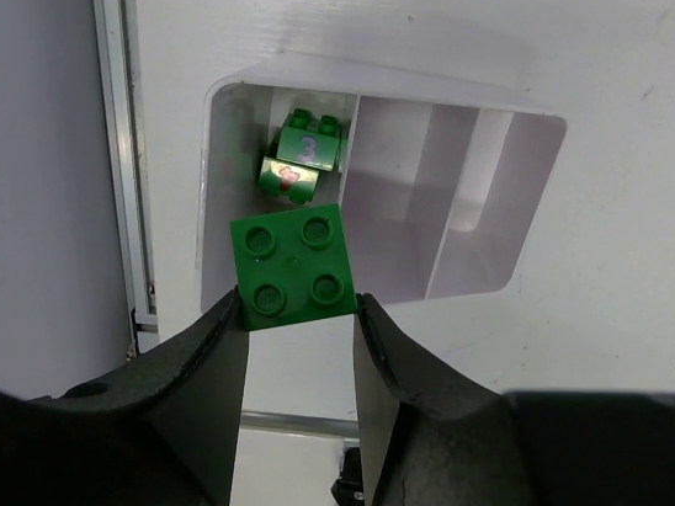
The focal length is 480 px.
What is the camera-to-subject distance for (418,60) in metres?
0.27

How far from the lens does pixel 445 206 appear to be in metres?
0.23

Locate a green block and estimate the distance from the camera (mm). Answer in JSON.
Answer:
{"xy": [295, 267], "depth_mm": 133}

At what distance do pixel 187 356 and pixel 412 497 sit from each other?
0.161 feet

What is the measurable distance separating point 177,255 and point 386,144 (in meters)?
0.16

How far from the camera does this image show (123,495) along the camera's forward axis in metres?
0.06

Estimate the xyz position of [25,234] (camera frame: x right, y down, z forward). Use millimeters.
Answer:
(-166, -10, 249)

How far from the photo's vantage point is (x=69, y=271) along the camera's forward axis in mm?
295

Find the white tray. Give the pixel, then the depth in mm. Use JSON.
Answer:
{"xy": [421, 95], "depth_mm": 177}

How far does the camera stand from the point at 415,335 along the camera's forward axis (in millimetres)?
354

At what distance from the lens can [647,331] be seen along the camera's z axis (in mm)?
349

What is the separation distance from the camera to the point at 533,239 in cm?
31.7

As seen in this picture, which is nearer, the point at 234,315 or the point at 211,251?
the point at 234,315

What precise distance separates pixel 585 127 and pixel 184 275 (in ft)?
0.89

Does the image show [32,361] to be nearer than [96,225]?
Yes

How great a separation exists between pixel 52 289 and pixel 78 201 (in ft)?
0.19

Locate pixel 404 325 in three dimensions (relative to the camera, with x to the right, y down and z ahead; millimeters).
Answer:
(48, 52, 350)

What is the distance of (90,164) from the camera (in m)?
0.30

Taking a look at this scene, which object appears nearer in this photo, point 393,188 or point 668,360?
point 393,188
